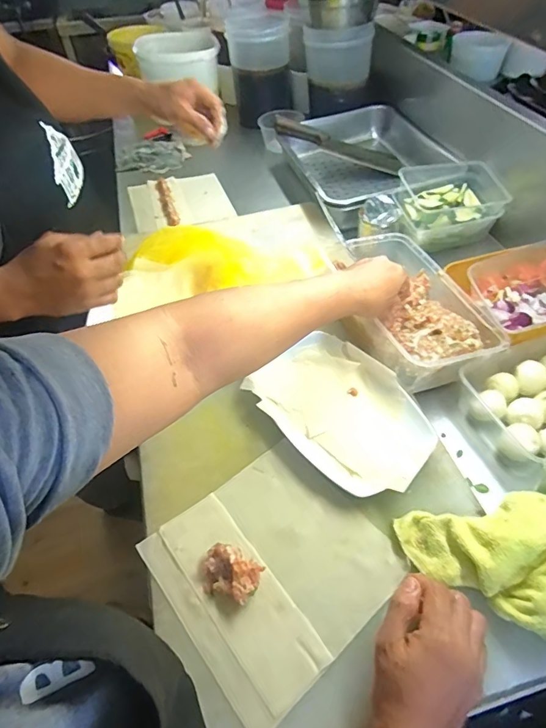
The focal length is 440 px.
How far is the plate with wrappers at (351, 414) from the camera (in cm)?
55.6
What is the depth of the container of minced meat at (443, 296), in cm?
63.9
